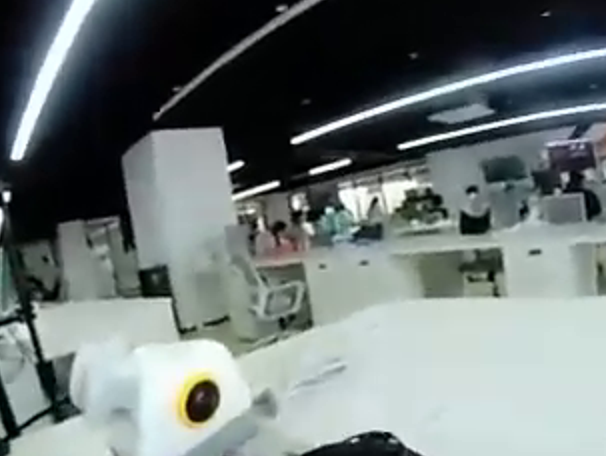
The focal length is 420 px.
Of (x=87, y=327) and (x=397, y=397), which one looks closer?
(x=397, y=397)

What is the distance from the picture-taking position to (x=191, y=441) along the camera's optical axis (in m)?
0.194

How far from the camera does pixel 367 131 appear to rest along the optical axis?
523.8cm

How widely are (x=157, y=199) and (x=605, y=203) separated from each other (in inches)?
181.88

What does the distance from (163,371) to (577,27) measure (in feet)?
15.038

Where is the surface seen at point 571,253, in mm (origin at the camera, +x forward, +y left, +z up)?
(1877, -1396, -71)

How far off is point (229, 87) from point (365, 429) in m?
4.507

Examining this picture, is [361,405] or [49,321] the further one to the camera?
[49,321]

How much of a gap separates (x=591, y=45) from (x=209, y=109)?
4361mm

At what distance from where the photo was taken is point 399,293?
8.901 ft

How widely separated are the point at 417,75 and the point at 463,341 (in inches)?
175.79

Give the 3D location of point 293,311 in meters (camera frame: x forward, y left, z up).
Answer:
(3.239, 0.077, -0.646)

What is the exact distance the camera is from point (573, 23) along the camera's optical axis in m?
3.111

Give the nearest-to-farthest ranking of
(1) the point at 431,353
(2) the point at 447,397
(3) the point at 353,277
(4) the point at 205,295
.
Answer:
(2) the point at 447,397, (1) the point at 431,353, (3) the point at 353,277, (4) the point at 205,295

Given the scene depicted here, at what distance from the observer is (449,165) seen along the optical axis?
4986 mm

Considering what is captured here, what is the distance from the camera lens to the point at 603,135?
4.069 meters

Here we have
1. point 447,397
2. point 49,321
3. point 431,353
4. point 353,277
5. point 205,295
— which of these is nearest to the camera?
point 447,397

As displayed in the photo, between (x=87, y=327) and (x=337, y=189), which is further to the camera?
(x=337, y=189)

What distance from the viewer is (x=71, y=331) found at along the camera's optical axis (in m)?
1.843

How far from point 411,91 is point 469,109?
785 millimetres

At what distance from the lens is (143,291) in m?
4.735

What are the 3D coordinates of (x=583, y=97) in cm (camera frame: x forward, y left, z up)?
(412.1, -335.7, 174.4)

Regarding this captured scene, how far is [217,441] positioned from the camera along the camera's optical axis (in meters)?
0.206
